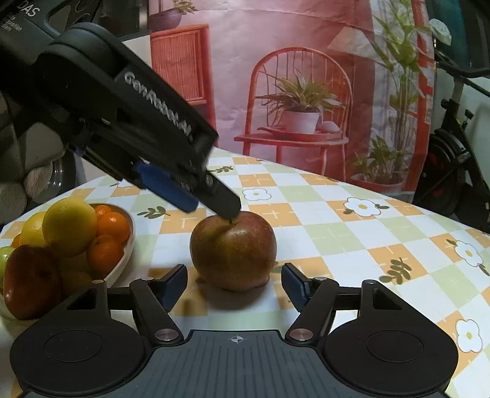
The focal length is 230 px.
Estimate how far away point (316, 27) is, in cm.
58.1
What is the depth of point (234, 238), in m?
0.151
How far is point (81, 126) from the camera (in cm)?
8.9
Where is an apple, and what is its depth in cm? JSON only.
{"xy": [232, 254], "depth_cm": 15.0}
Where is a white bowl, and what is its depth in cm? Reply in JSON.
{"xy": [77, 263], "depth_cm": 17.1}
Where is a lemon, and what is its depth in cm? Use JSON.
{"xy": [70, 220], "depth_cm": 16.5}
